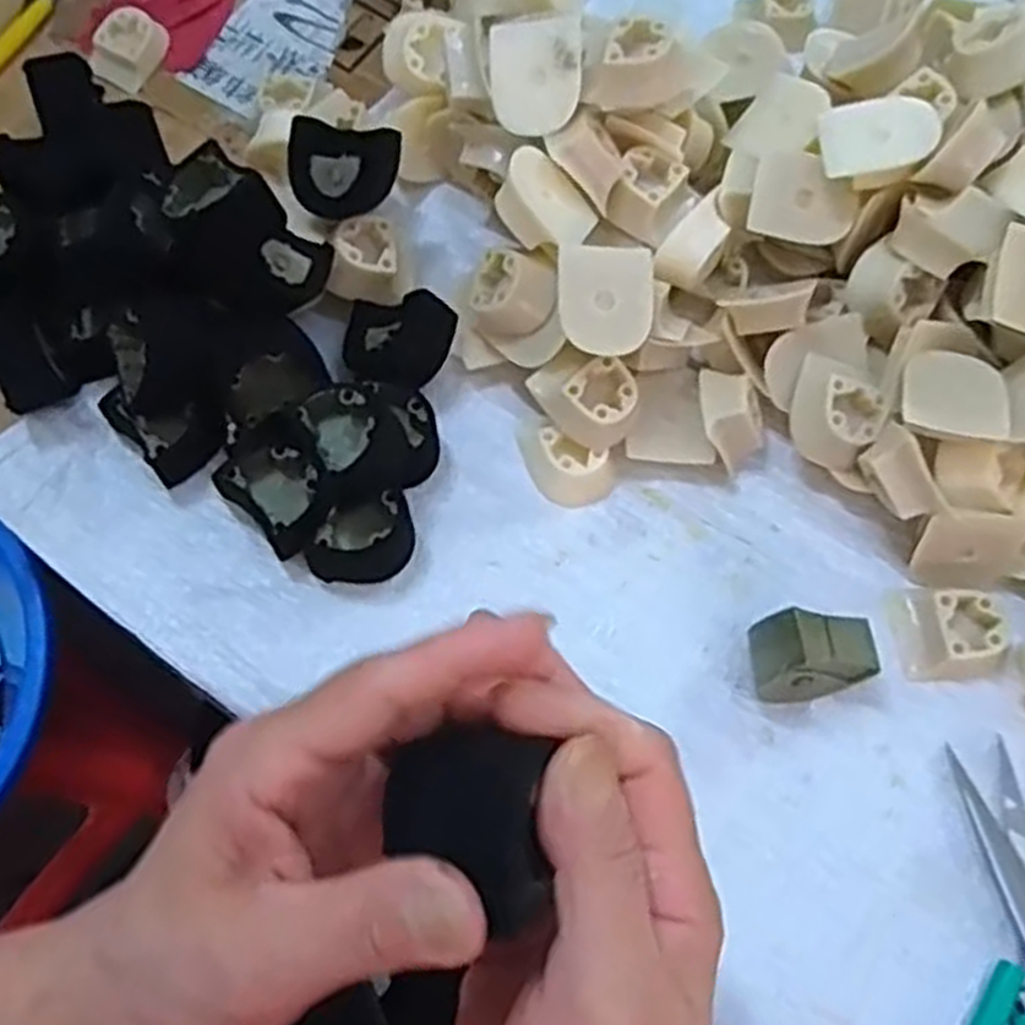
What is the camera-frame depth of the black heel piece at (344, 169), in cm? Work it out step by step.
Opposite edges: (286, 164), (400, 164)
Actual span across the view ≈ 5.5 cm
Span in pixels = 400 − 286 = 114 px
Focal length ≈ 960 px
Distance = focal length × actual span ÷ span in pixels = 960 × 5.5 ÷ 114 = 46.3 cm
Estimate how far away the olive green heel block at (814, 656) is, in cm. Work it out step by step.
Opposite edges: (748, 656), (878, 656)
Actual span across the view ≈ 5.5 cm
Span in pixels = 878 − 748 = 130 px
Distance = focal length × actual span ÷ span in pixels = 960 × 5.5 ÷ 130 = 40.6 cm
